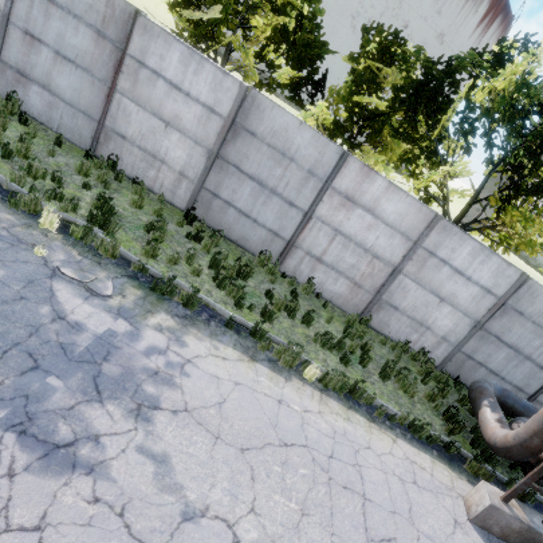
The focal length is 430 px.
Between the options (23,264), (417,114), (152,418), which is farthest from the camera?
(417,114)

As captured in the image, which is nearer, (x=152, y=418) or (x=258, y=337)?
(x=152, y=418)

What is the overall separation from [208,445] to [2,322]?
323cm

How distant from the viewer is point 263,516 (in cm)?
534

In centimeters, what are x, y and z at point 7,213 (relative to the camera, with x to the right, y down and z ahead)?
(-465, -96, 825)

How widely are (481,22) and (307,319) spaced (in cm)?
7867

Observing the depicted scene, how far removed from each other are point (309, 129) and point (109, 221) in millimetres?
5280

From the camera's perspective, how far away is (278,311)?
1035 cm

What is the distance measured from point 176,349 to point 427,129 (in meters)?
11.0

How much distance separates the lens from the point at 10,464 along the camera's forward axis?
4518mm

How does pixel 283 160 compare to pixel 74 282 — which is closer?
pixel 74 282

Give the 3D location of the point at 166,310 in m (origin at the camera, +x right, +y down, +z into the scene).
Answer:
(-1.91, 0.77, 8.16)

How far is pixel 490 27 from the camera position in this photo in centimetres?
7133

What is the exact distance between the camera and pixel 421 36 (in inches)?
2637

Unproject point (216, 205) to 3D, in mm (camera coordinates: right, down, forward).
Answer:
(-1448, -1732, 12208)

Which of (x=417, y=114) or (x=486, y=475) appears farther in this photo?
(x=417, y=114)

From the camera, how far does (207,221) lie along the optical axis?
40.7ft

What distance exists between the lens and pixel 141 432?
5.60 meters

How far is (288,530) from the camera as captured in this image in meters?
5.35

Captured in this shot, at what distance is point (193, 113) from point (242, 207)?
100 inches

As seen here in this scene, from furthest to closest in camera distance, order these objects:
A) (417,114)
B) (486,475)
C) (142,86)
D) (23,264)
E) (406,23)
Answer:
(406,23)
(417,114)
(142,86)
(486,475)
(23,264)

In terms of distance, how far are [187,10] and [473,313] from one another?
1302 cm

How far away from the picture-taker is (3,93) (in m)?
12.4
